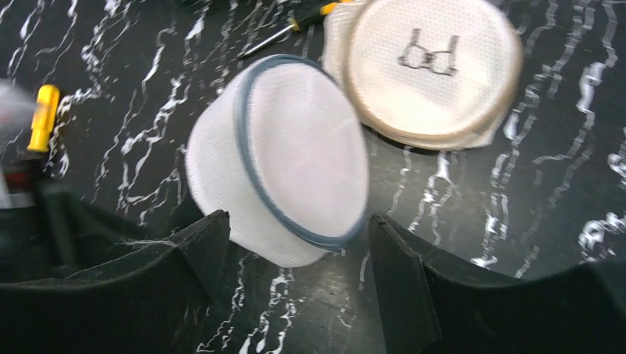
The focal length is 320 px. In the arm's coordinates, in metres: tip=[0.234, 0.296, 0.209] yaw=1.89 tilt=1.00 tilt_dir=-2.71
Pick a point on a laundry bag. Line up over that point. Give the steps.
Laundry bag: at (277, 161)
Where the gripper would land: (327, 217)
Error right in the image ≈ -0.034 m
Error up in the image ≈ 0.043 m
Image right, in the arm's axes = (cos(yaw), sin(yaw)) = (cos(1.89), sin(1.89)) = (-0.314, 0.949)
Image up, in the arm's axes = (-sin(yaw), cos(yaw)) = (-0.949, -0.314)
Move = error right × image right + error up × image up = -0.034 × (-0.314, 0.949) + 0.043 × (-0.949, -0.314) = (-0.030, -0.046) m
Goal = tip + move = (0.234, 0.296) + (-0.030, -0.046) = (0.204, 0.250) m
Distance to move = √((-0.030)² + (-0.046)²) = 0.055 m
Already lined up (within 0.02 m)? 0.055 ≥ 0.02, so no
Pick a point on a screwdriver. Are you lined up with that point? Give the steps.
Screwdriver: at (296, 21)
Where the gripper would land: (327, 217)
Error right in the image ≈ -0.039 m
Error up in the image ≈ 0.216 m
Image right, in the arm's axes = (cos(yaw), sin(yaw)) = (cos(1.89), sin(1.89)) = (-0.314, 0.949)
Image up, in the arm's axes = (-sin(yaw), cos(yaw)) = (-0.949, -0.314)
Move = error right × image right + error up × image up = -0.039 × (-0.314, 0.949) + 0.216 × (-0.949, -0.314) = (-0.193, -0.105) m
Goal = tip + move = (0.234, 0.296) + (-0.193, -0.105) = (0.041, 0.191) m
Distance to move = √((-0.193)² + (-0.105)²) = 0.220 m
Lined up (within 0.02 m)? 0.220 ≥ 0.02, so no
